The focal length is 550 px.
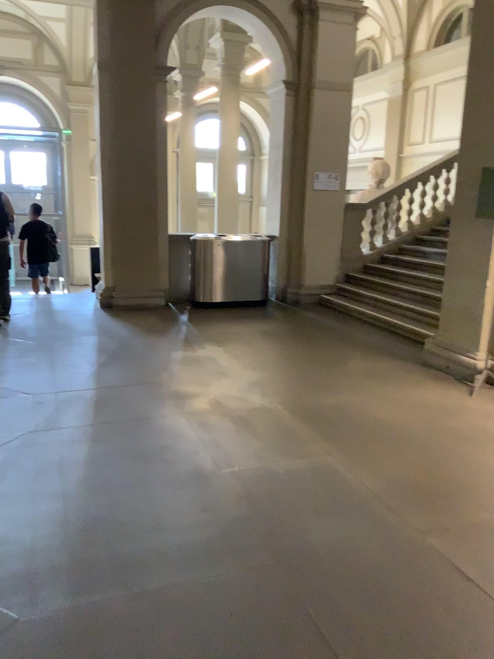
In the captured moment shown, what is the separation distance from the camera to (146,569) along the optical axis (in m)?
2.26

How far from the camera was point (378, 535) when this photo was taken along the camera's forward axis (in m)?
2.54

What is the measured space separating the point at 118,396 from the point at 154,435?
78 centimetres

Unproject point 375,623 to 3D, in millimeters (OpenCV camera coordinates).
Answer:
(476, 1104, 2006)

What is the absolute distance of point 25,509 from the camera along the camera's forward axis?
2.65m

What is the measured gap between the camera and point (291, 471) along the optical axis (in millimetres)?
3125

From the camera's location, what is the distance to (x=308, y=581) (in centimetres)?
221

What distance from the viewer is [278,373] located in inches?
191

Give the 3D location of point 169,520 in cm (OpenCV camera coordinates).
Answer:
(-36, 94, 261)

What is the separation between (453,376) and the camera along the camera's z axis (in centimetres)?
486

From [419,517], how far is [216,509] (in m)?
1.00

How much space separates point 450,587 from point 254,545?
2.70 ft

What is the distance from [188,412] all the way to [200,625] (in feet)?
6.74

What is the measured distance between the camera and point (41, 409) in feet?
12.8

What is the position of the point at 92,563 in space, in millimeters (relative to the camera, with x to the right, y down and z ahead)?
(-641, 1008, 2281)

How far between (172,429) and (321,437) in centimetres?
99

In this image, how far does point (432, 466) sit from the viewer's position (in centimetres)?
324
